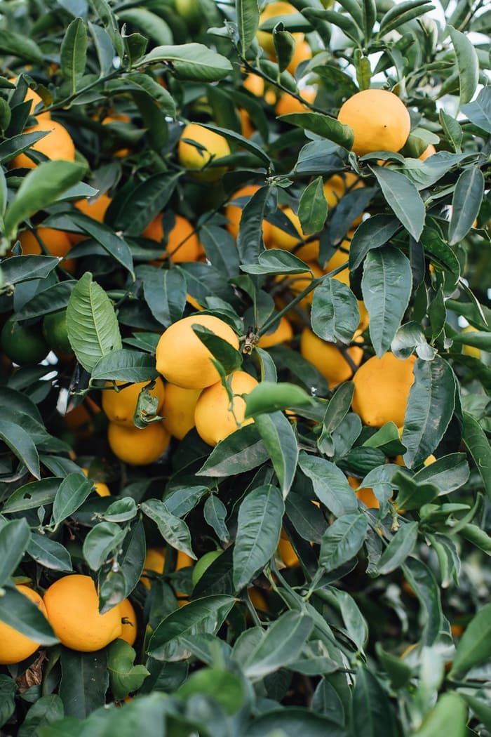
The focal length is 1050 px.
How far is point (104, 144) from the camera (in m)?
1.117
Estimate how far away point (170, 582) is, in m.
0.938
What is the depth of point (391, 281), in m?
0.840
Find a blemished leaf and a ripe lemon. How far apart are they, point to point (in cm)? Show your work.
Blemished leaf: pixel (385, 293), depth ≈ 83.4 cm
Ripe lemon: pixel (191, 352), depth ≈ 83.9 cm
Offset across the image ≈ 16.2 cm
Depth offset = 83.9 - 83.4 = 0.5 cm
Distance = √(offset across the image² + depth offset²) = √(16.2² + 0.5²) = 16.2 cm
